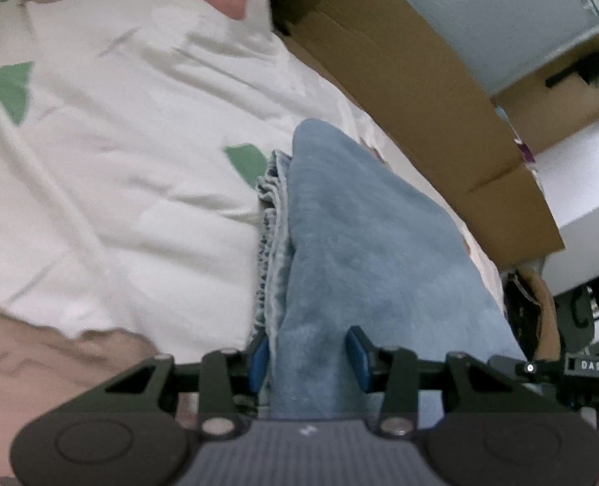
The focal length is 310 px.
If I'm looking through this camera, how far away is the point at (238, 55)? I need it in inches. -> ~11.3in
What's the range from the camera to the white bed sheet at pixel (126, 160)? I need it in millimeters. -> ~161mm
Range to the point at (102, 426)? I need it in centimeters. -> ~4.7cm
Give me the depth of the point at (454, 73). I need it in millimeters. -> ~443mm
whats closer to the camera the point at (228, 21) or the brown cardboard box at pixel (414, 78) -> the point at (228, 21)
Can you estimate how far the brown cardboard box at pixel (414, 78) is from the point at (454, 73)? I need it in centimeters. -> ~7.9cm
